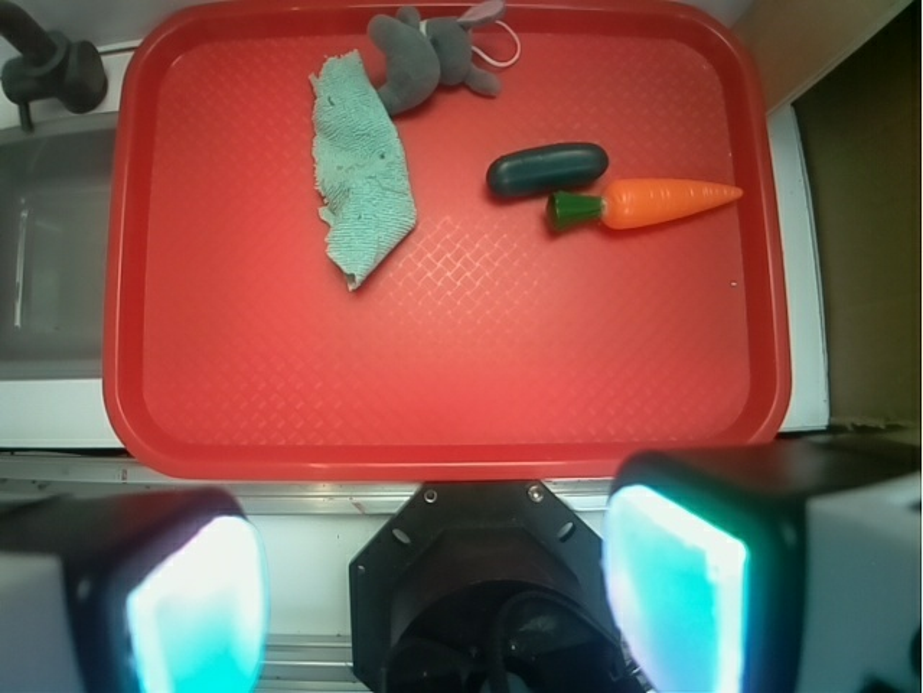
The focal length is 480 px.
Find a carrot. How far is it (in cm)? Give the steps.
Location: (636, 202)
Edges: (645, 179), (645, 225)
Apparent span = 225 - 179 = 46 px
Actual span: about 2.7 cm
Depth = focal length * actual span / apparent span = 480 * 2.7 / 46 = 28.2 cm
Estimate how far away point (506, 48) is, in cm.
30.6
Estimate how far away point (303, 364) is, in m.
0.292
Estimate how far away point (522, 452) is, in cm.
28.6
